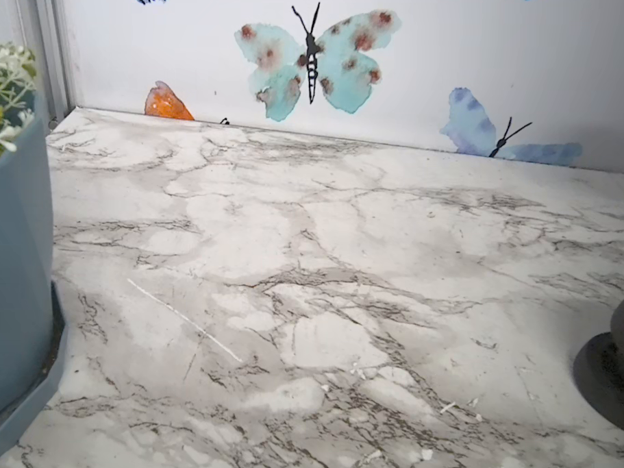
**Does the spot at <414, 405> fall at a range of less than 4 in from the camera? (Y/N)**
N.

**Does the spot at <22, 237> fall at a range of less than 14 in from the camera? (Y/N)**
Y.

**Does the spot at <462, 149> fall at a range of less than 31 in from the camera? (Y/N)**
Y.

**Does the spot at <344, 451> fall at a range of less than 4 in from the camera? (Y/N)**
N.

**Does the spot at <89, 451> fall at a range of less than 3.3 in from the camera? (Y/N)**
N.

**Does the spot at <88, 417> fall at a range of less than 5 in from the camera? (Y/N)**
N.

